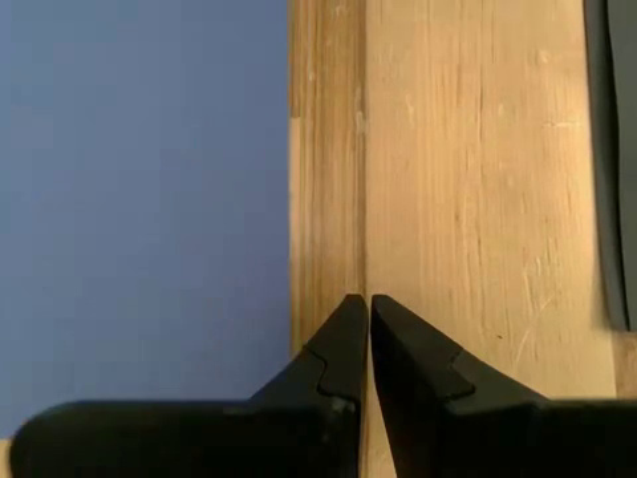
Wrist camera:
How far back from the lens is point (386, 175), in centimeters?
Around 12.7 cm.
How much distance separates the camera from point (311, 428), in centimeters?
Around 3.4 cm.
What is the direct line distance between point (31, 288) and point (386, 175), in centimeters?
Around 10.4 cm.
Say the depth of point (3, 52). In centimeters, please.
Around 12.7 cm.
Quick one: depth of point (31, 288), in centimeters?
Around 11.8 cm.
